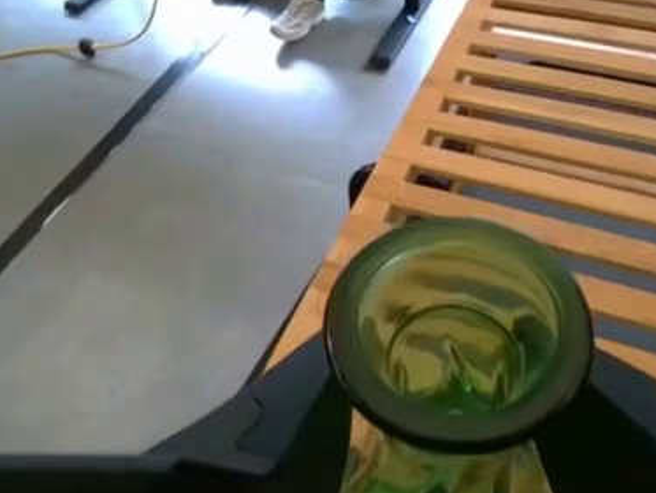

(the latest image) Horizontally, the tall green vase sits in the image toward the right.
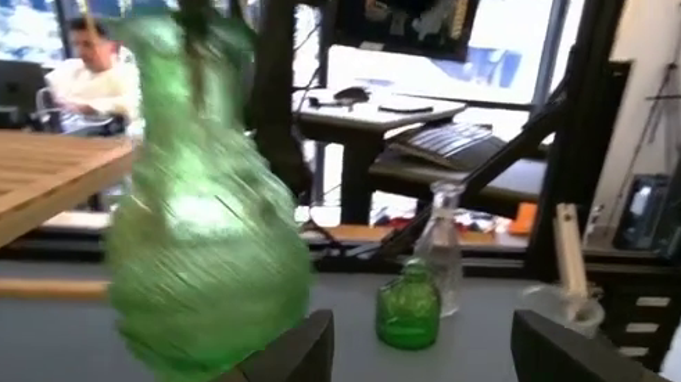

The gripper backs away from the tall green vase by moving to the right.
